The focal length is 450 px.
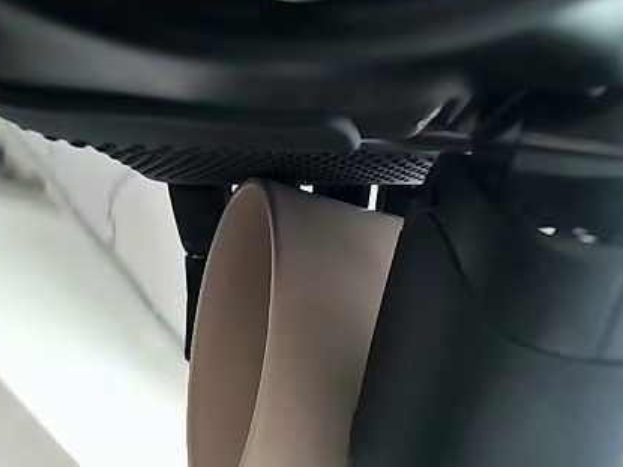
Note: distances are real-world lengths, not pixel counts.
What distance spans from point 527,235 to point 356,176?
67 mm

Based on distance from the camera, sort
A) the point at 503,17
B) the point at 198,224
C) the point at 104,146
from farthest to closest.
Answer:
1. the point at 198,224
2. the point at 104,146
3. the point at 503,17

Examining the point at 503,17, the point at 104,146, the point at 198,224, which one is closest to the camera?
the point at 503,17

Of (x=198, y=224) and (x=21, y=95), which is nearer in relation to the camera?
(x=21, y=95)

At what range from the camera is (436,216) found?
66 mm

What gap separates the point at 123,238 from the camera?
83.7cm

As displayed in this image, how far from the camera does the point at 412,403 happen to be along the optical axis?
0.07 metres

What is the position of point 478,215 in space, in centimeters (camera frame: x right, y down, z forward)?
(2.2, -0.2, 6.0)

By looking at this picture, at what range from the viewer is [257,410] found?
0.09m

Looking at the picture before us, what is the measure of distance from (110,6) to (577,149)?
2.22 inches

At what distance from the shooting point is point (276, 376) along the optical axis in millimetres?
87

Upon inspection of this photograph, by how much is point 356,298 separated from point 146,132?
0.174 ft

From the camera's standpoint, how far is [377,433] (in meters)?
0.08

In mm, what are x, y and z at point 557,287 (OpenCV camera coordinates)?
(31, 7, 55)

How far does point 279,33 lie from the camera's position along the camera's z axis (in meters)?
0.05

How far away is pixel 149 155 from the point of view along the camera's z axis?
0.10 m

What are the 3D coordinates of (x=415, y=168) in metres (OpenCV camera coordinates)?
(0.026, -0.016, 0.112)

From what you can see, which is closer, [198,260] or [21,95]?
[21,95]

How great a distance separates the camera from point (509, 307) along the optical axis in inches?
2.31

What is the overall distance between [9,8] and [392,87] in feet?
0.14

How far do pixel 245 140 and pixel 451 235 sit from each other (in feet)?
0.10
